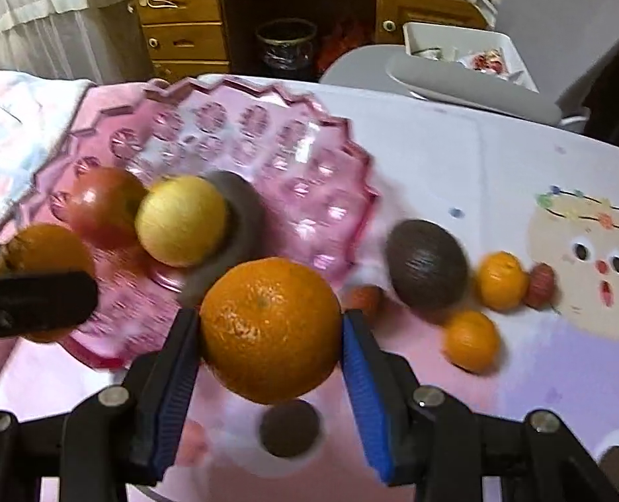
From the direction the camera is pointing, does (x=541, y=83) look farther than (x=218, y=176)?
Yes

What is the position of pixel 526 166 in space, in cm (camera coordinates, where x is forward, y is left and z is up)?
(37.0, -22.6, 8.2)

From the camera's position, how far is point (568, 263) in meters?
0.304

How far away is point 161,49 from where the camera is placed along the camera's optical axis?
126.1 cm

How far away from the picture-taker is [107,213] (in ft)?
0.868

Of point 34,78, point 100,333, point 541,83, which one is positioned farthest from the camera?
point 34,78

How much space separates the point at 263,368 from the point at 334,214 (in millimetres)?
185

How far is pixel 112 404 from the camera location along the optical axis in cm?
7.4

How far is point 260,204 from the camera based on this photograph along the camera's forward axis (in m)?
0.314

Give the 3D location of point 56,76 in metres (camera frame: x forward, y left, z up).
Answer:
(1.296, 1.022, 0.696)

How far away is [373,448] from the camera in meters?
0.080

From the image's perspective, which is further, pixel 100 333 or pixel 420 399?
pixel 100 333

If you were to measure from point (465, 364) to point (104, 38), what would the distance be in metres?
1.477

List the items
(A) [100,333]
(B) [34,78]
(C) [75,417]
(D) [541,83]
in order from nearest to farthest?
(C) [75,417], (A) [100,333], (D) [541,83], (B) [34,78]

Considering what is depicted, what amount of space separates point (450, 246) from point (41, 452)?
25.0 cm

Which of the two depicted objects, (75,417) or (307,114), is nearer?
(75,417)

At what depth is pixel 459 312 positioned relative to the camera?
0.285 metres

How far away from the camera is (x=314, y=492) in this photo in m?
0.218

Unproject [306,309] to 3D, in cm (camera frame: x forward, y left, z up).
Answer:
(11.1, 0.1, -1.6)

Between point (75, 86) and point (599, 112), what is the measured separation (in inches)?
47.16

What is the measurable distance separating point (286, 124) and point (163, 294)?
0.574 ft

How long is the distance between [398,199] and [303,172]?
0.089m

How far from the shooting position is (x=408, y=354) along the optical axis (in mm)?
270
